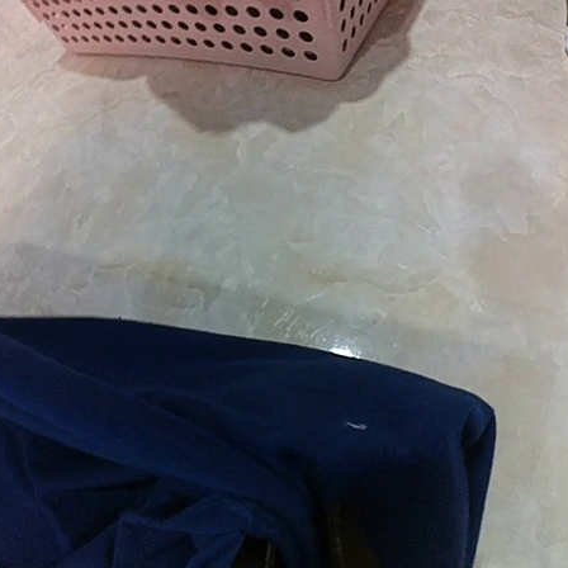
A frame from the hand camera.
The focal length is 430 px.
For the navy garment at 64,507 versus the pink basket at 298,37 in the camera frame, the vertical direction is down.
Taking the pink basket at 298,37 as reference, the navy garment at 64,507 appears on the left side in the photo.
